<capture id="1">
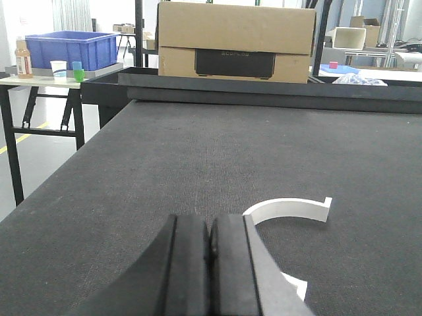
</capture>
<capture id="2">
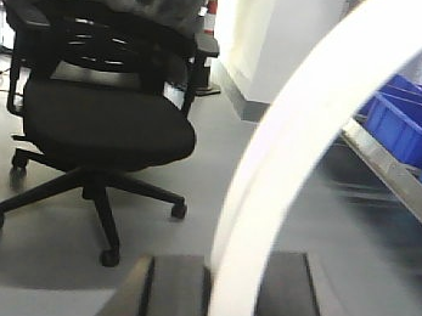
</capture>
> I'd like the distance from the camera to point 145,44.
2020 millimeters
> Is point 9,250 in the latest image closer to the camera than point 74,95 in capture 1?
No
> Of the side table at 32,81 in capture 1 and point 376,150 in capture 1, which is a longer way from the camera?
The side table at 32,81 in capture 1
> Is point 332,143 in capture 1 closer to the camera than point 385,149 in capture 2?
Yes
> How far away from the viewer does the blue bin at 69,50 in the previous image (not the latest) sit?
1489 millimeters
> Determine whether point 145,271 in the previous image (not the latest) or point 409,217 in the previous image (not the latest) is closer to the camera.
Point 145,271 in the previous image (not the latest)
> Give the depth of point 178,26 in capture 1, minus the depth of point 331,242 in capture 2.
-1319 millimeters
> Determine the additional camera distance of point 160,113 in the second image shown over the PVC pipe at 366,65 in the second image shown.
1836 millimeters
